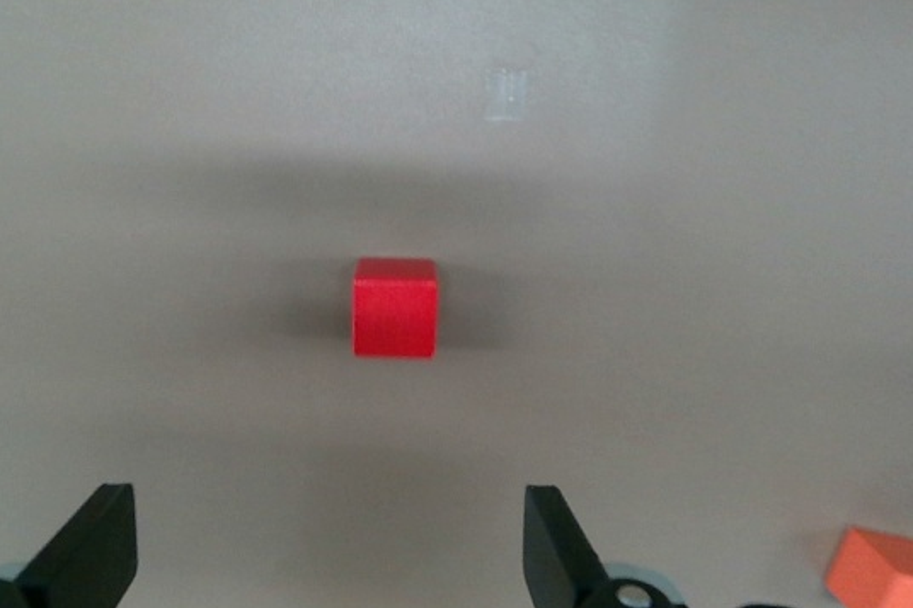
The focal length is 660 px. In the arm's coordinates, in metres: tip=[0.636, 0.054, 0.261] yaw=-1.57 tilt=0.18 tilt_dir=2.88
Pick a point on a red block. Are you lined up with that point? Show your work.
Red block: at (396, 290)
Going straight down, the gripper lands at: (375, 240)
Offset right in the picture ~ 0.013 m
Offset up in the picture ~ -0.018 m
Picture right, in the arm's axes = (cos(yaw), sin(yaw)) = (cos(-1.57), sin(-1.57)) = (0.001, -1.000)
Picture up, in the arm's axes = (-sin(yaw), cos(yaw)) = (1.000, 0.001)
Move = offset right * picture right + offset up * picture up = 0.013 * (0.001, -1.000) + (-0.018) * (1.000, 0.001) = (-0.018, -0.013) m
Target = tip + move = (0.636, 0.054) + (-0.018, -0.013) = (0.618, 0.041) m
Distance to move = sqrt((-0.018)**2 + (-0.013)**2) = 0.022 m
Lined up (within 0.02 m)? 0.022 >= 0.02, so no
